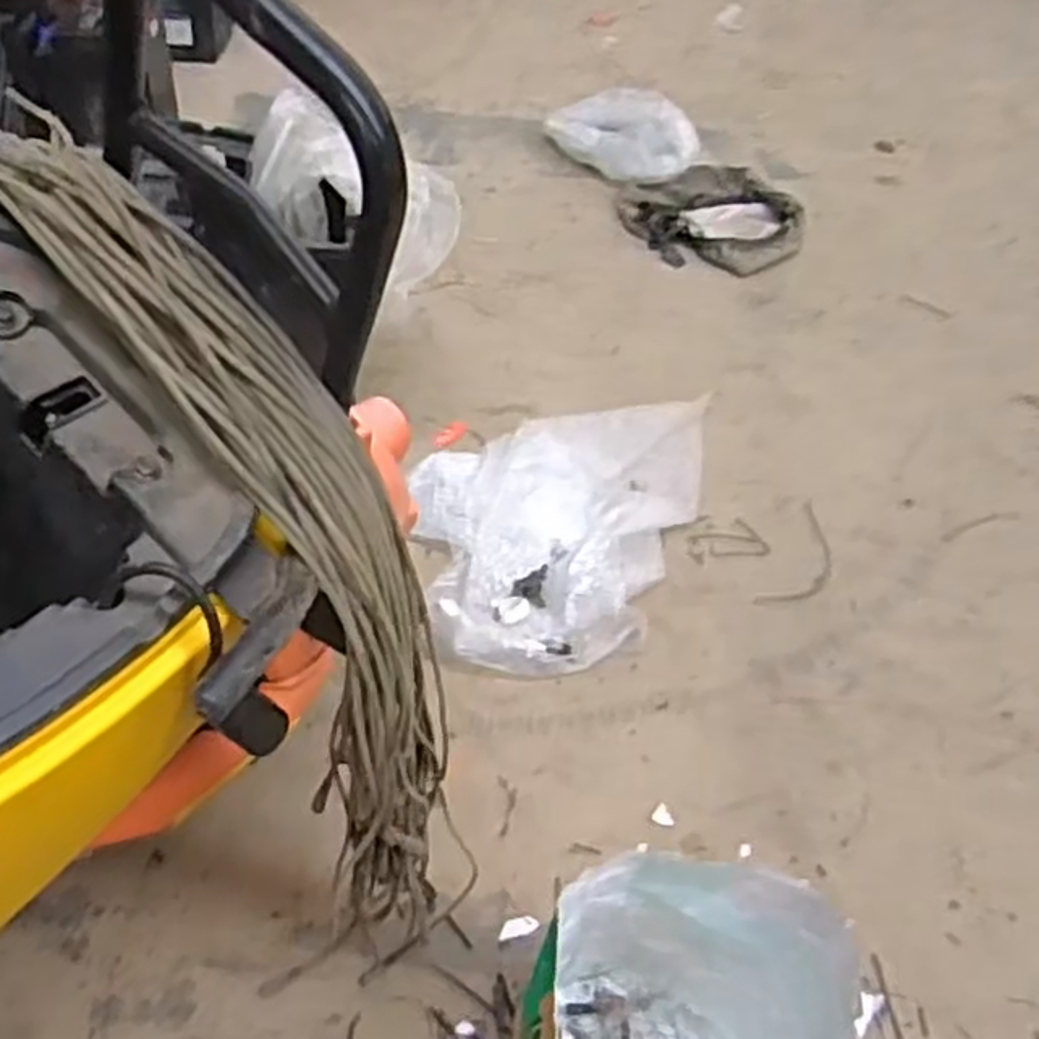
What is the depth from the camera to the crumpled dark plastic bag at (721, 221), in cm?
172.4
